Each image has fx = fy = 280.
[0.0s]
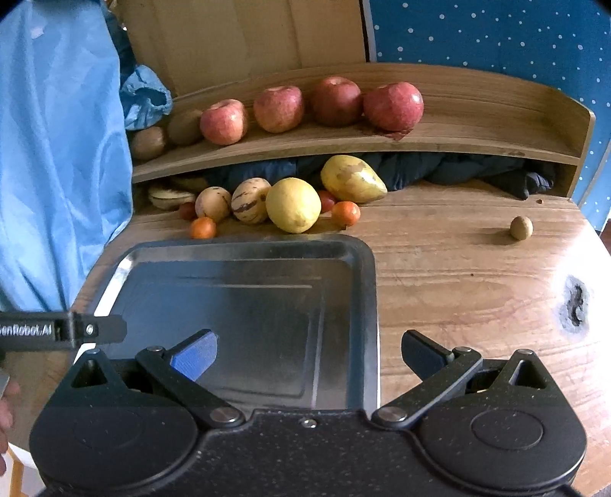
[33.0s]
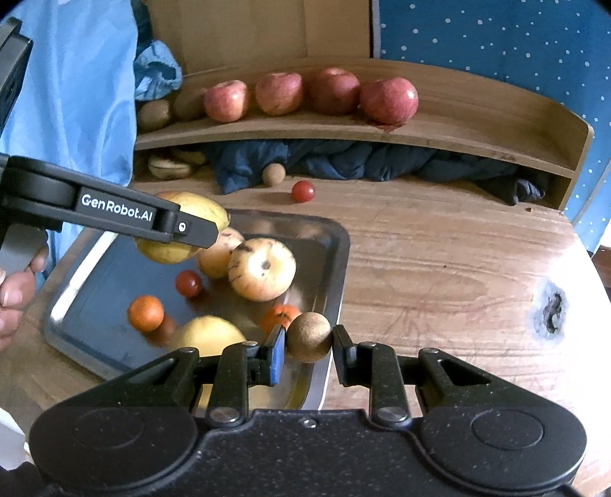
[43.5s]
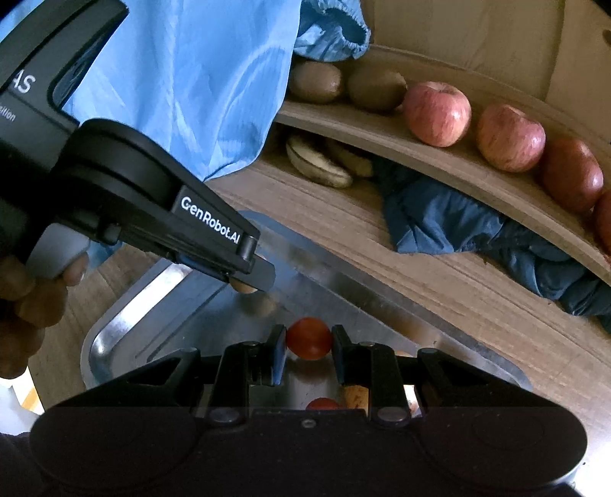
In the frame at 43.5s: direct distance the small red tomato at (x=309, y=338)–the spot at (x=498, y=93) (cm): 28.4
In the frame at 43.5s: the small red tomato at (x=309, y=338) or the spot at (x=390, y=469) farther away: small red tomato at (x=309, y=338)
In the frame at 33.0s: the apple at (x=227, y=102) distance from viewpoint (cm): 30.1
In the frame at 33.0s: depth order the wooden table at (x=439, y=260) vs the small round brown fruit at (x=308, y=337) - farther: wooden table
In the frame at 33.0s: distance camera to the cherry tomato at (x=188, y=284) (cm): 22.6
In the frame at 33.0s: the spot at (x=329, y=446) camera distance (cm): 4.8
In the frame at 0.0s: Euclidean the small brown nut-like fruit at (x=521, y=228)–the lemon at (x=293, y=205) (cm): 23.6
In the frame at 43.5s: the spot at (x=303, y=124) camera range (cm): 25.7
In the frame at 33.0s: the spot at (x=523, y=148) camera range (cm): 26.5
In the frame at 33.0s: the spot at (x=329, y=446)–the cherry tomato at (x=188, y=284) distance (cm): 20.6
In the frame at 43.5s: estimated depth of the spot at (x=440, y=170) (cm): 20.3
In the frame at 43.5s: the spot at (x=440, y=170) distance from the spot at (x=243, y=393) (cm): 21.3
